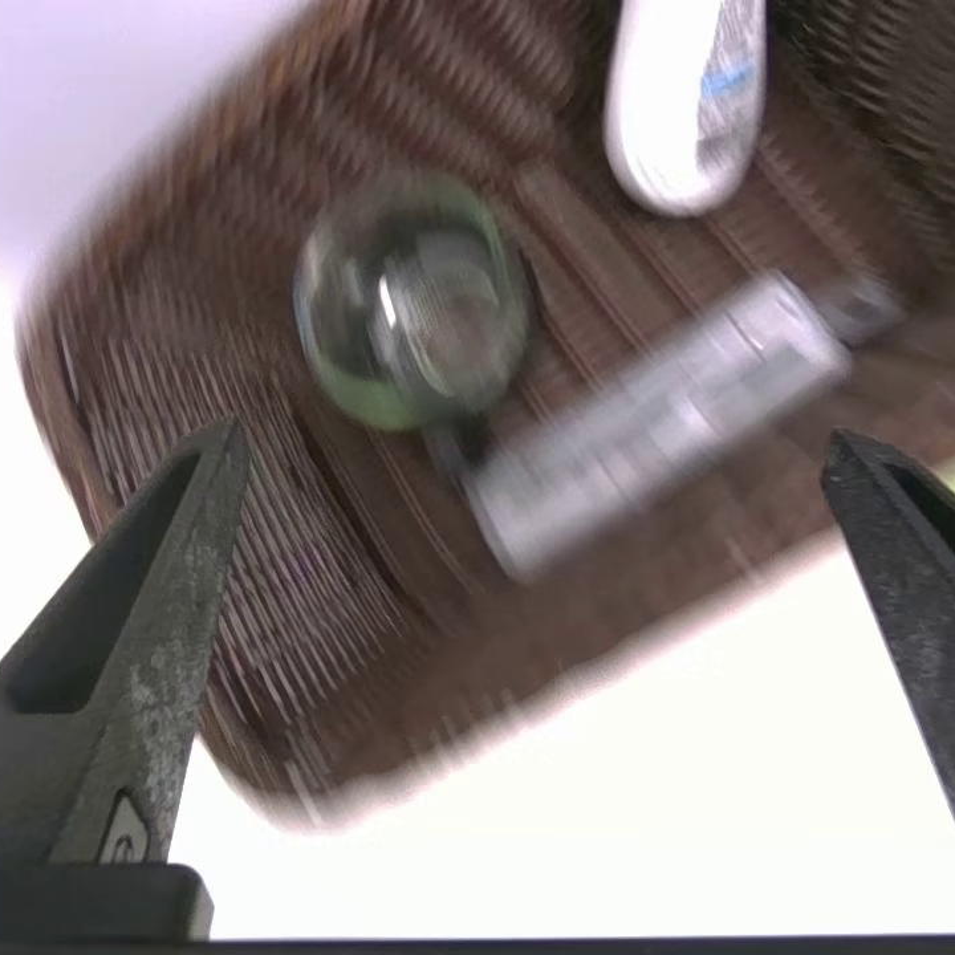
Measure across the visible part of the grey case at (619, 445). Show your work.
True size ≈ 14.0 cm
Edge pixels: (481, 533), (824, 315)
Apparent size = √((824 − 481)² + (533 − 315)²) = 406 px
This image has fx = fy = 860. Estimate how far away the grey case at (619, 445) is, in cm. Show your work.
Distance = focal length × true size ÷ apparent size = 860 × 14.0 ÷ 406 = 29.7 cm
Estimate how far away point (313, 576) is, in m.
0.312
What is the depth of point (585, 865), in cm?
31.1
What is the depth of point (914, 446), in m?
0.186
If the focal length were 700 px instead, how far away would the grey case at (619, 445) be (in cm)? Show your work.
Distance = focal length × true size ÷ apparent size = 700 × 14.0 ÷ 406 = 24.1 cm
